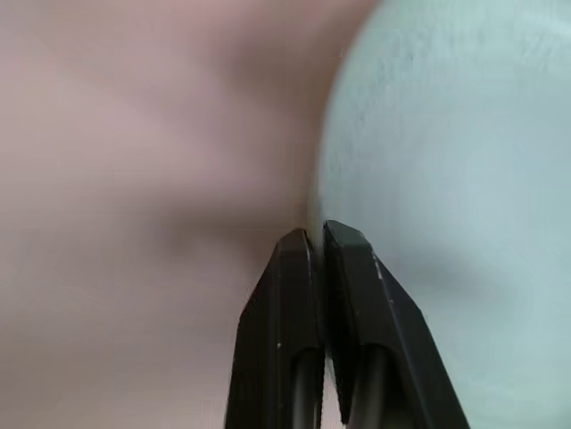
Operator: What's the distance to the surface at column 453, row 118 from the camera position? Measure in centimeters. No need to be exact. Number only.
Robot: 13
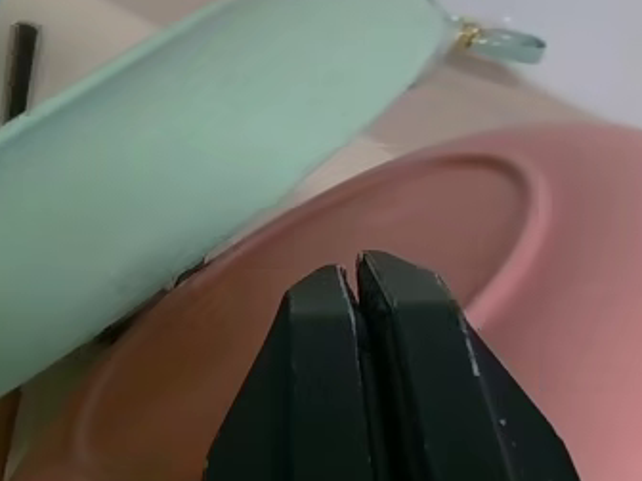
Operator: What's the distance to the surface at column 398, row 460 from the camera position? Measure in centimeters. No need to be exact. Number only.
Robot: 7
